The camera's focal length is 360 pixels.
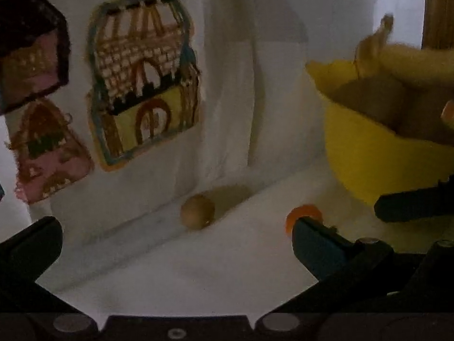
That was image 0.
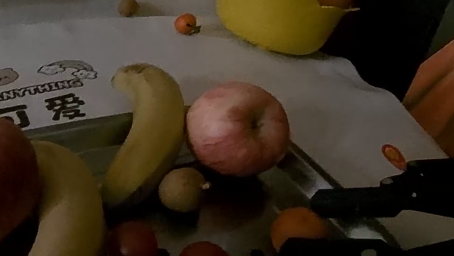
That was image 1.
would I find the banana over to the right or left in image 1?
left
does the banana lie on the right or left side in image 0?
right
